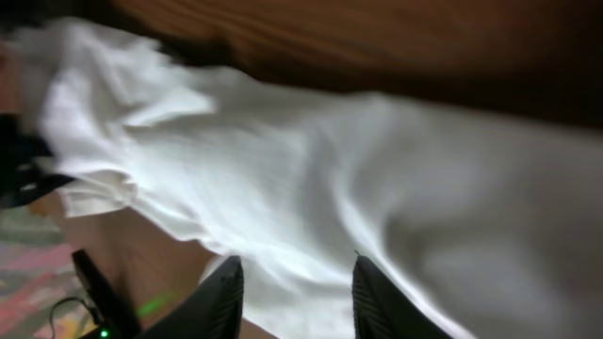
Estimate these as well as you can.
> Calculate the gripper-frame translation, excluding approach, that aligns the gripper with the white cloth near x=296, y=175. Measure in inches.
left 0.1 inches; up 0.4 inches
> How far is it, along the gripper's heading, from the fingertips to the white cloth in inches?
about 2.2 inches
